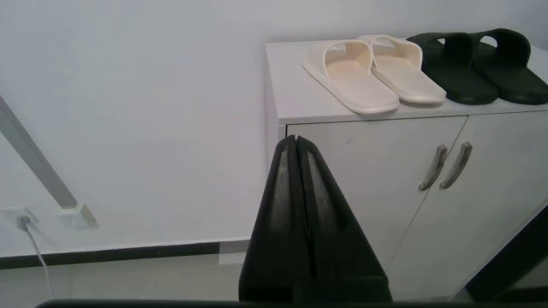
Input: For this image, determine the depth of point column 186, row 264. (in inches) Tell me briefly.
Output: Roughly 32 inches.
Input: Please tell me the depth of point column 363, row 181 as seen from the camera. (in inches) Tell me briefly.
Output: Roughly 14 inches from the viewpoint.
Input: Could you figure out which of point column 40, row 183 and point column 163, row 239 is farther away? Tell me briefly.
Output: Point column 163, row 239, it's more distant.
